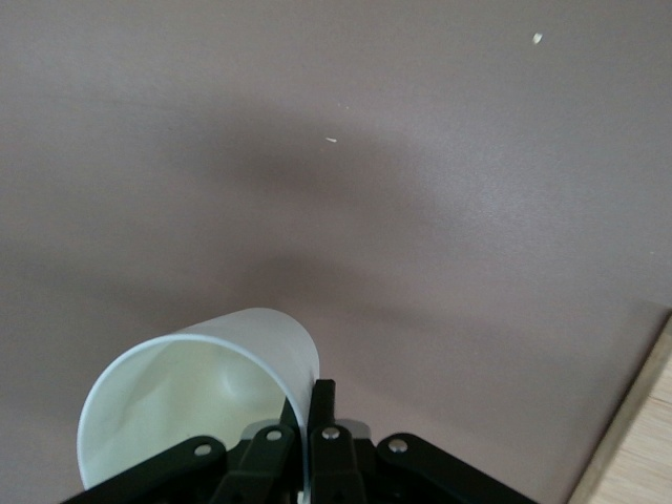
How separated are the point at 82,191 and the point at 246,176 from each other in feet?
0.374

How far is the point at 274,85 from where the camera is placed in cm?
24.3

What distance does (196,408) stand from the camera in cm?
19.5

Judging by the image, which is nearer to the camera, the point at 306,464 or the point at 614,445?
the point at 306,464

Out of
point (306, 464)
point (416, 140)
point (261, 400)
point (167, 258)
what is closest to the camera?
point (306, 464)

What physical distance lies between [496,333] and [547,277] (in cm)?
4.6

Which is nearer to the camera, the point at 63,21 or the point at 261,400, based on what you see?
the point at 261,400

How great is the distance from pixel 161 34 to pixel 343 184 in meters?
0.143

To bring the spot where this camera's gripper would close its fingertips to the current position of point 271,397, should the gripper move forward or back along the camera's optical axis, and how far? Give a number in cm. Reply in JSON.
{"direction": "forward", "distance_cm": 5.6}

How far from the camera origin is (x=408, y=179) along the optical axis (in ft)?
0.801

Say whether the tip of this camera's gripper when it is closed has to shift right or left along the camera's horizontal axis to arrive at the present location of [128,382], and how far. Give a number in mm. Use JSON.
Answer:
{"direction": "left", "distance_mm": 71}

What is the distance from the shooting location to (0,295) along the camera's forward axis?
290mm

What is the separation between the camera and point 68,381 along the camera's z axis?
0.976 ft

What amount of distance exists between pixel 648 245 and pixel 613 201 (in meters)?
0.034

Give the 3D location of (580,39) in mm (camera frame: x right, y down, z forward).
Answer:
(132, -118, 221)

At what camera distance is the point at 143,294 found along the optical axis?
278mm

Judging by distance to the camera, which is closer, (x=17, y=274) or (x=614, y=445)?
(x=614, y=445)

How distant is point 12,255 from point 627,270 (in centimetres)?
40.4

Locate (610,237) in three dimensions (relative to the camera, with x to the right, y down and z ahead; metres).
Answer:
(0.161, -0.009, 0.238)

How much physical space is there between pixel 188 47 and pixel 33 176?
13.8 cm

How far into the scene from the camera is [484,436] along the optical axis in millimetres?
269

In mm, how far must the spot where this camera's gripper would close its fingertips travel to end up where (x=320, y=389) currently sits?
18

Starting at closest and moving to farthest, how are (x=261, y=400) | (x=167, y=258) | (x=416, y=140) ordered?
(x=261, y=400) < (x=416, y=140) < (x=167, y=258)

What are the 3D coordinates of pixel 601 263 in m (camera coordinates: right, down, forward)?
(0.157, 0.006, 0.241)

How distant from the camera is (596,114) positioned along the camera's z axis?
227 millimetres

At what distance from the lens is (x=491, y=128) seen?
0.767 feet

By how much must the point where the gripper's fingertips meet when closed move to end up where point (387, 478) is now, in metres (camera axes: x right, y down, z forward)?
(0.024, -0.001, -0.058)
